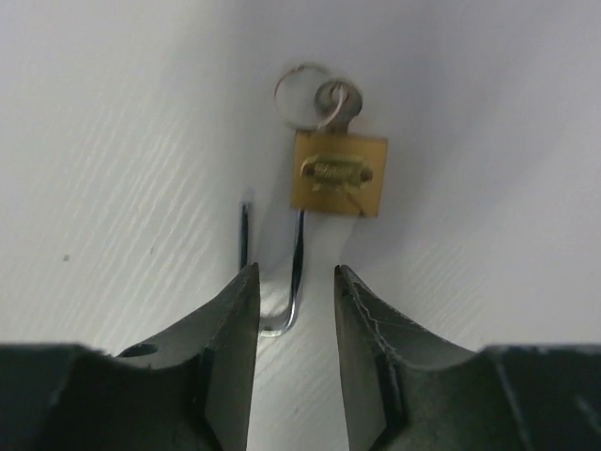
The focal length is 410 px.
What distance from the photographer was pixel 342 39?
0.430ft

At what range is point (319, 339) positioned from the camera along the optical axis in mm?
165

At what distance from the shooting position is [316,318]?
16.2 cm

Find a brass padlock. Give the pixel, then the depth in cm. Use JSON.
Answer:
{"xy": [338, 175], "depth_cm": 13.3}

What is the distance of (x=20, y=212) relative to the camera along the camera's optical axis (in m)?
0.153

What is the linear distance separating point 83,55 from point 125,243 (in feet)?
0.220

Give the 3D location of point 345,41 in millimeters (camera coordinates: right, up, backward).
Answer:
(14, 59, -131)

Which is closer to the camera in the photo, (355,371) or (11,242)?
(355,371)

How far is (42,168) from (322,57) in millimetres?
108

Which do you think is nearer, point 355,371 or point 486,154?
point 355,371

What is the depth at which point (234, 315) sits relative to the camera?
0.096 meters

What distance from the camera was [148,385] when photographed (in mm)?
46

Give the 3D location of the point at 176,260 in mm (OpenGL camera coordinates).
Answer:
(-48, -14, -156)

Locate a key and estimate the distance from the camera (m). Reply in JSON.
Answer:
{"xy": [333, 97], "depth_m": 0.135}

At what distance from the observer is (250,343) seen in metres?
0.119

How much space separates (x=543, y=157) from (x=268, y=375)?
13.4 cm

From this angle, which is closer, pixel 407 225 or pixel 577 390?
pixel 577 390

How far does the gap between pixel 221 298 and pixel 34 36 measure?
109 millimetres

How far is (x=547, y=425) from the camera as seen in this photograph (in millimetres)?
30
